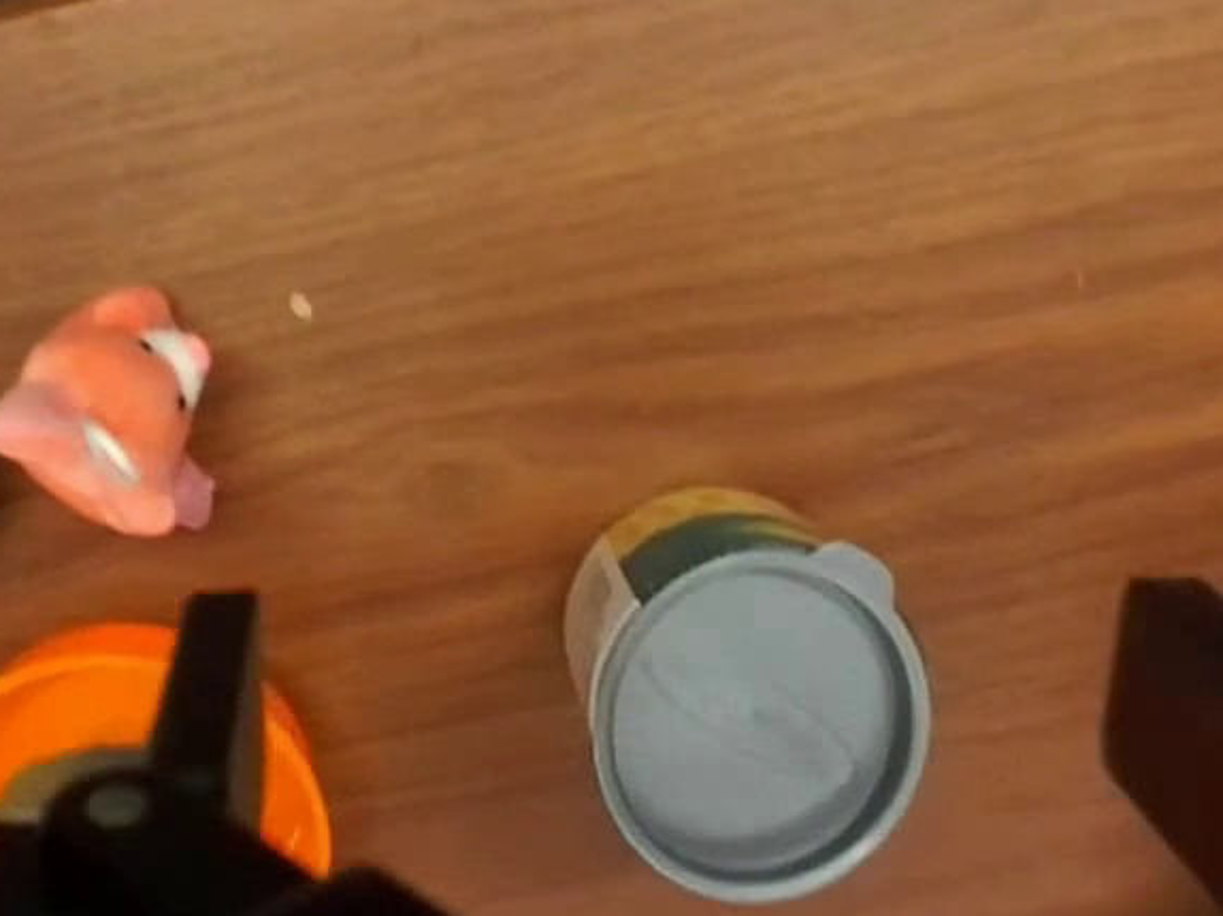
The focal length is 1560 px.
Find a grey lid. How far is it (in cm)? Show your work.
Location: (759, 706)
Edges: (749, 555), (776, 899)
Size in pixels = sqrt((776 - 749)^2 + (899 - 555)^2) = 345 px
True size: about 6.8 cm
Depth = focal length * true size / size in pixels = 1560 * 6.8 / 345 = 30.7 cm
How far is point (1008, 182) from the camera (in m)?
0.341
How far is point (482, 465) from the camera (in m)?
0.355
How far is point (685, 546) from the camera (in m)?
0.312
